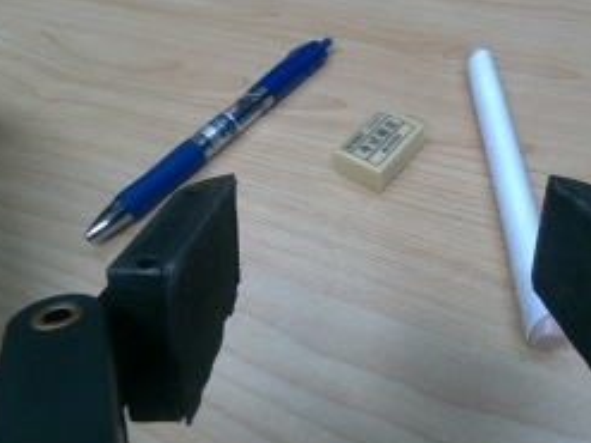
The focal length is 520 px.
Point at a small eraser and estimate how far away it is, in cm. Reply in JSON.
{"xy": [374, 154], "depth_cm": 19.8}
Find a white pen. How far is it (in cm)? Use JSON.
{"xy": [518, 211], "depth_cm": 18.0}
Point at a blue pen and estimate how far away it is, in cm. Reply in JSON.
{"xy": [137, 197], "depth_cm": 19.4}
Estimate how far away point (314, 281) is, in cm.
17.6
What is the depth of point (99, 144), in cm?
22.8
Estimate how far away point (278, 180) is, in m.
0.208
